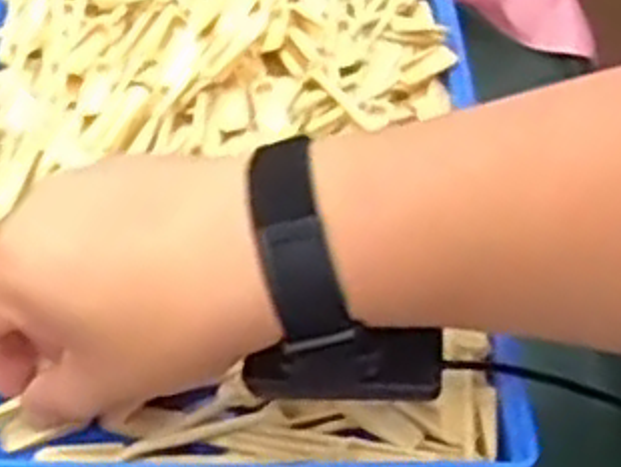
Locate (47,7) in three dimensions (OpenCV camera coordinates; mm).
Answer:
(-130, -111, 553)

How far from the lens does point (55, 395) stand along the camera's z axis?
1.291 feet

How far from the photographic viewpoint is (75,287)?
35.5 cm

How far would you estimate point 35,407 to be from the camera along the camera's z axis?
0.40 metres

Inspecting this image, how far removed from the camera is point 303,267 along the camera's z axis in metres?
0.34

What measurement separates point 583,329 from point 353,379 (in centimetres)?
7.8

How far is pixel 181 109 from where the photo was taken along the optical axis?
0.52 meters

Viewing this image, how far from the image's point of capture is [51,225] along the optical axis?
0.36 m

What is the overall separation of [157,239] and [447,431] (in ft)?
0.46

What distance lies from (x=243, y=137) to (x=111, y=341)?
166 mm

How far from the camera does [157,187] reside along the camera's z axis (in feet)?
1.17

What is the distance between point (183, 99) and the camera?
51.6cm

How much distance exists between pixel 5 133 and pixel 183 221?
0.630 feet

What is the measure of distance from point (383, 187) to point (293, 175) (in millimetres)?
30

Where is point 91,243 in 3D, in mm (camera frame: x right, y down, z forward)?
(-69, 3, 352)

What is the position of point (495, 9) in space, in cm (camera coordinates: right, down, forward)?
(9.6, -11.6, 59.9)

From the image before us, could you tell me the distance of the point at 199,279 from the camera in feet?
1.14
